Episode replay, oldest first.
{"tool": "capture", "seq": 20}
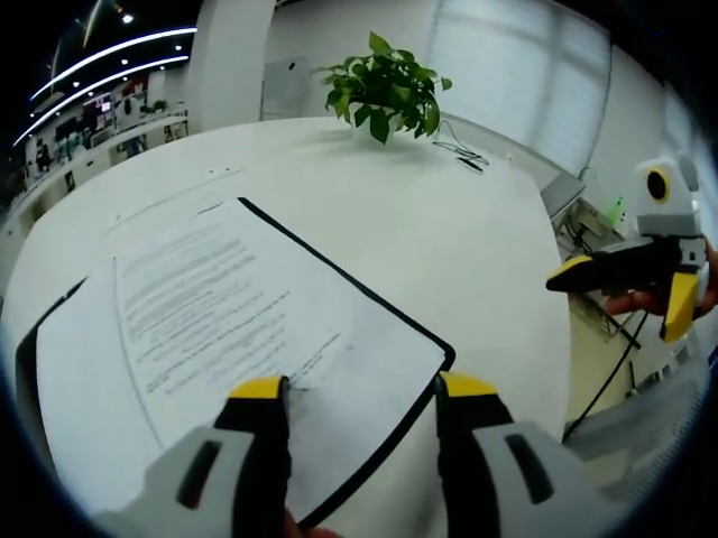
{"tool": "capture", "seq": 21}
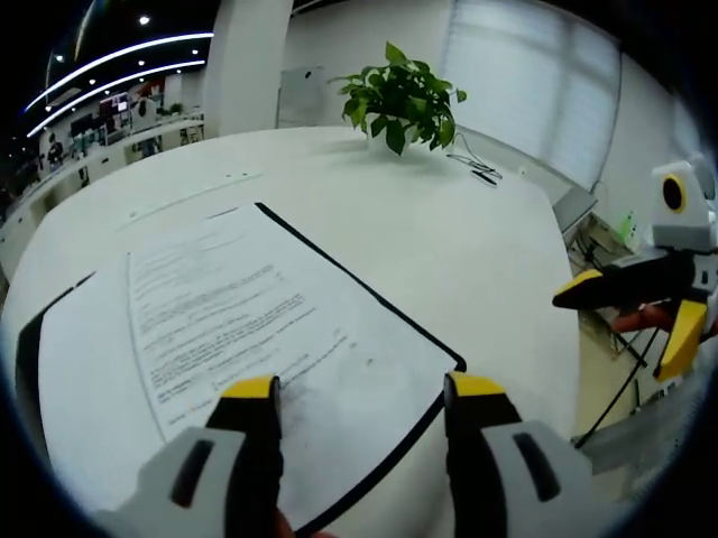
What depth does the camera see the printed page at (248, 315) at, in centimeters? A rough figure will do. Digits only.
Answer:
16
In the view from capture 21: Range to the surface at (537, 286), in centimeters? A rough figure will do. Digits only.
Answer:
27
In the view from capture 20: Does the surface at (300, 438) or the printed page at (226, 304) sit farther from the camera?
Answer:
printed page at (226, 304)
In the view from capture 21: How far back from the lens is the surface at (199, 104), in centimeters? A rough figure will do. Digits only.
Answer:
384
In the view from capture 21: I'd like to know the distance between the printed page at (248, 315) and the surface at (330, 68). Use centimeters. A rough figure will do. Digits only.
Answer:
319
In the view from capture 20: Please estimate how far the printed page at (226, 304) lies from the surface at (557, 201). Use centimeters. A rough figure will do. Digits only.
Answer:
92
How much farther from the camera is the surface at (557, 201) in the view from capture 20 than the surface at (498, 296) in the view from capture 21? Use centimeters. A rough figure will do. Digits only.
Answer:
35
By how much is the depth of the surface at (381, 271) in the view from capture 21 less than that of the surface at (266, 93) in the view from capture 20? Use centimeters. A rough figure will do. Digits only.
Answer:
226
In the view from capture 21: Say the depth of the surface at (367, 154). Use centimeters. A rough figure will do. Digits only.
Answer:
65
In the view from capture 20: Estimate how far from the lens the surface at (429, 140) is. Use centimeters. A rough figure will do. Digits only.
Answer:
100
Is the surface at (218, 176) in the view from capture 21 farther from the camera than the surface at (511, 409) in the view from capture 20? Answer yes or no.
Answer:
yes
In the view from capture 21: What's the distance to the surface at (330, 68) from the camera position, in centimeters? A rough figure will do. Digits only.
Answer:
211
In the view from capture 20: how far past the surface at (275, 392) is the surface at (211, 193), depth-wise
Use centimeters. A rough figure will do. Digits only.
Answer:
21
